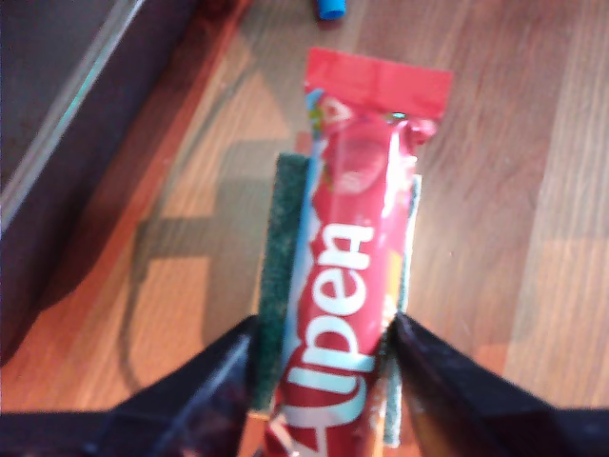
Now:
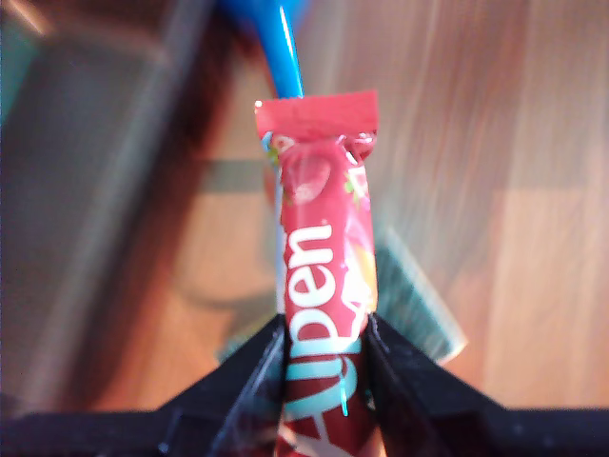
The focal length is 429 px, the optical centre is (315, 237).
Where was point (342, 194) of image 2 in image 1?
moved
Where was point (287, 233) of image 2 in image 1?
moved
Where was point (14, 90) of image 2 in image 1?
out of view
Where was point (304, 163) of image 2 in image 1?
moved
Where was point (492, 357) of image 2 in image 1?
[557, 257]
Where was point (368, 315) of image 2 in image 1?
moved
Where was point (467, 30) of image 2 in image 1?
out of view
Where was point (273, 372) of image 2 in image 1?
on the gripper
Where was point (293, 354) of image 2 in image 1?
moved
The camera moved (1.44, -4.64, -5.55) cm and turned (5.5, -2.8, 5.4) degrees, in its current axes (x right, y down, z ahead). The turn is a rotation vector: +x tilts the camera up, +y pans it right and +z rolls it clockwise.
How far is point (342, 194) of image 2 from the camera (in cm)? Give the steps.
Match in image 1: it moved, so can't triangulate
Estimated depth ≈ 12.9 cm
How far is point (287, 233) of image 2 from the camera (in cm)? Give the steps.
Match in image 1: it moved, so can't triangulate
Estimated depth ≈ 12.9 cm
